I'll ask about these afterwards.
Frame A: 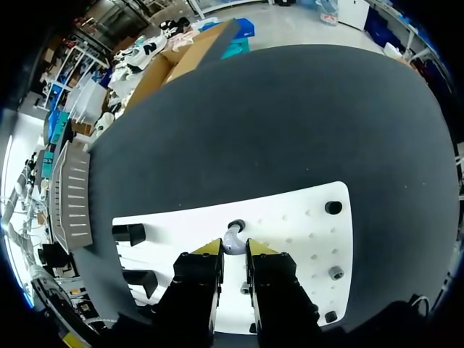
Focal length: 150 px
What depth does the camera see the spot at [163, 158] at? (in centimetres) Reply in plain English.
The spot at [163, 158] is at a depth of 16.5 cm.
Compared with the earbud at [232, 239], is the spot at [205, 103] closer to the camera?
No.
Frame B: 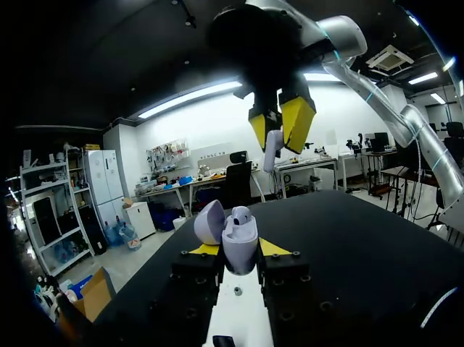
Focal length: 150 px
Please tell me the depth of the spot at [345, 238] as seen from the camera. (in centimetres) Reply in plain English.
From the lens, the spot at [345, 238] is about 26.9 cm away.
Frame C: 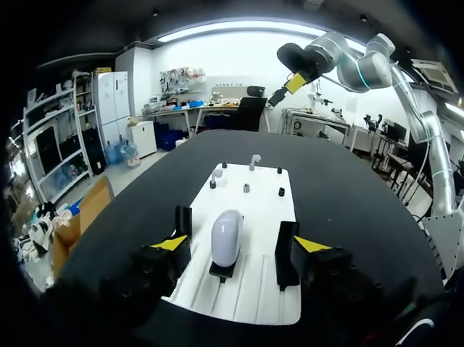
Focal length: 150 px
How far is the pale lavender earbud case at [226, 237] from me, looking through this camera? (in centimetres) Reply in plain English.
From where the picture was taken, the pale lavender earbud case at [226, 237] is about 12.1 cm away.
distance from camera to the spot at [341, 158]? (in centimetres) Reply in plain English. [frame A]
The z-distance from the camera to the spot at [341, 158] is 11.4 cm.
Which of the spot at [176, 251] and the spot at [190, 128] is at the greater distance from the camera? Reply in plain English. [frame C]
In terms of distance to the camera, between the spot at [176, 251] and the spot at [190, 128] the larger belongs to the spot at [190, 128].
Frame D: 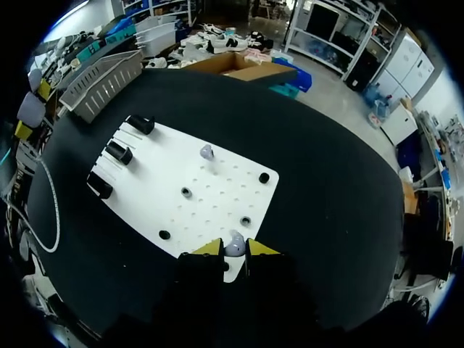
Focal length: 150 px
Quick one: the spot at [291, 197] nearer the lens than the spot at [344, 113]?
Yes.
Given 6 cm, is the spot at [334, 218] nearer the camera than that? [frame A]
No.
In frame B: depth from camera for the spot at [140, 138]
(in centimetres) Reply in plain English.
From where the picture was taken, the spot at [140, 138] is about 317.3 cm away.
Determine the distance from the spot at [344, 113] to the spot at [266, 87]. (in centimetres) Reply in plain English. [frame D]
distance from the spot at [344, 113] to the spot at [266, 87] is roughly 170.2 cm
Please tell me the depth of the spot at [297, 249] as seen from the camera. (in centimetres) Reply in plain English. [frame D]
The camera is separated from the spot at [297, 249] by 17.9 cm.
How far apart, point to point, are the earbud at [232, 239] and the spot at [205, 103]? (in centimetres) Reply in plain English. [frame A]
The earbud at [232, 239] and the spot at [205, 103] sit about 14.8 cm from each other.
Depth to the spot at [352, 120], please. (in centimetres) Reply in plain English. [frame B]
From where the picture was taken, the spot at [352, 120] is about 271.0 cm away.
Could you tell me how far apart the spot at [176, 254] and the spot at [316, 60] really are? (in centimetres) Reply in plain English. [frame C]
Going straight from the spot at [176, 254] to the spot at [316, 60] covers 37.7 cm.
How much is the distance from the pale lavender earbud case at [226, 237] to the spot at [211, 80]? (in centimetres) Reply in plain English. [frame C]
Measured point to point, the pale lavender earbud case at [226, 237] and the spot at [211, 80] are 328.0 cm apart.
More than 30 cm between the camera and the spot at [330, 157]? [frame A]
No.
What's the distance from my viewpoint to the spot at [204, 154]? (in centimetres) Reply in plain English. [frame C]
The z-distance from the camera to the spot at [204, 154] is 42.1 cm.
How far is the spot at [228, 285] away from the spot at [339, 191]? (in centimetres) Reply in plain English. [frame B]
Measured point to point, the spot at [228, 285] and the spot at [339, 191] are 58.8 cm apart.
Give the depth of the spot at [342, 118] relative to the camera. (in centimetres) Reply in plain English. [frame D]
The range from the camera to the spot at [342, 118] is 136.9 cm.
